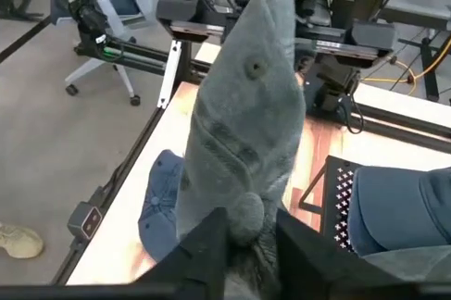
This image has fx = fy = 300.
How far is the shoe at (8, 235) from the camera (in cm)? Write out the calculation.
Real size ≈ 10.2 cm
Opposite edges: (6, 250), (11, 225)
Size in pixels = √((11 - 6)² + (250 - 225)²) = 25 px
Distance = focal length · real size / size in pixels = 300 · 10.2 / 25 = 122.4 cm
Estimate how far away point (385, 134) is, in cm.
72.5
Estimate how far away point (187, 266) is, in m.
0.064
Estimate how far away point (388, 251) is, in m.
0.346
